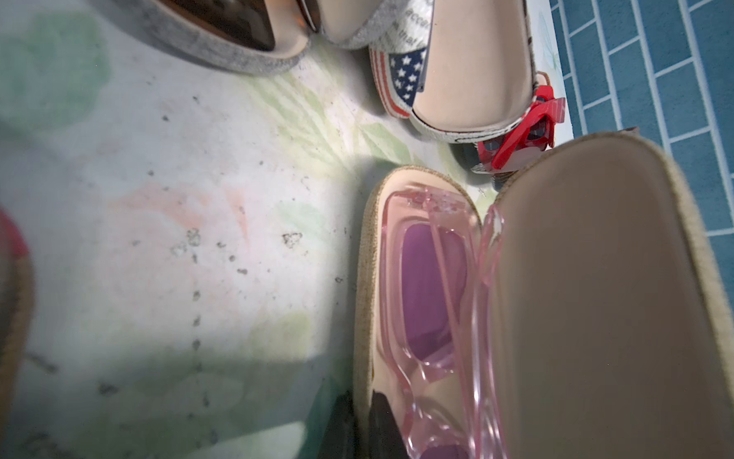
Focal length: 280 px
Input: Is the spot at 87,13 set back farther from the camera than the spot at 414,151? Format: JSON
Output: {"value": false}
Input: What's the camera's distance to the spot at 650,133 in metres? Format: JSON
Output: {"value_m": 0.418}
Input: I'd like the distance from the camera to the spot at 182,288. I need it in metres. Format: JSON
Output: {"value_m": 0.070}
Input: How far apart, point to point, are the spot at 182,288 and the spot at 326,352 in metres? Format: JSON
Output: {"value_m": 0.048}
Input: Which object has the greater depth, the spot at 354,449 or the spot at 326,352? Format: JSON
Output: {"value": "spot at 326,352"}
Input: Range to the spot at 230,127 in metres? Format: JSON
Output: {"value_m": 0.085}
